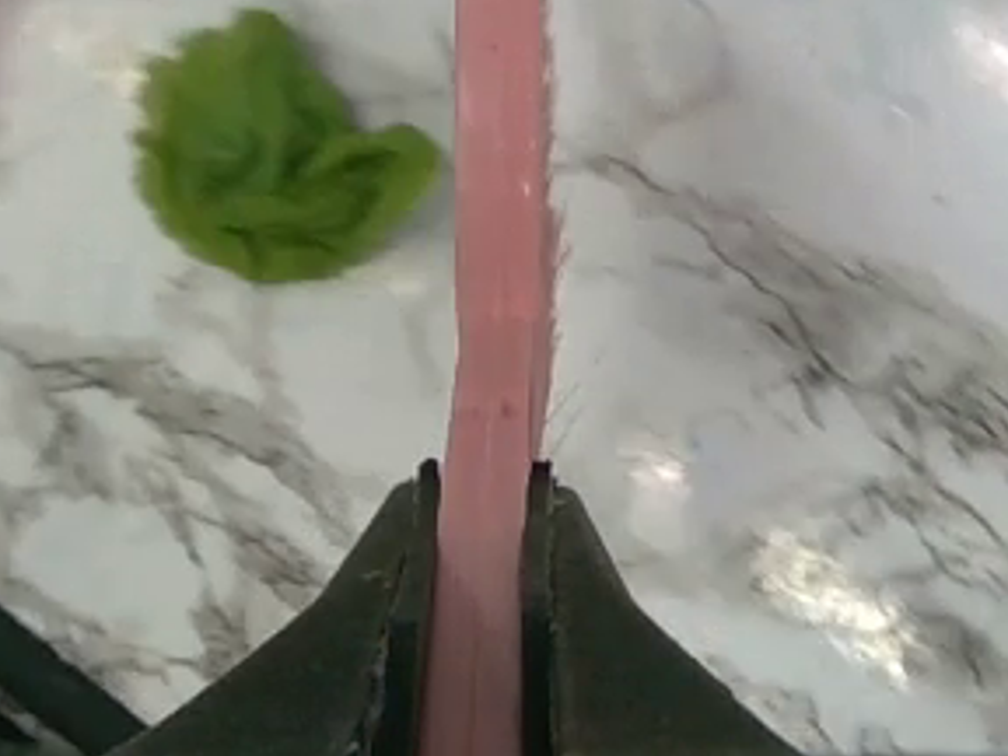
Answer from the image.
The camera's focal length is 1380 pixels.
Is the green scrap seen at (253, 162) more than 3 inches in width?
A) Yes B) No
B
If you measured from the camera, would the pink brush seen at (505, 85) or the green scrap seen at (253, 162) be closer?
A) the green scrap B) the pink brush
B
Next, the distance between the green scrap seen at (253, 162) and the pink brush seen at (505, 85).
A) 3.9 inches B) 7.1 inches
B
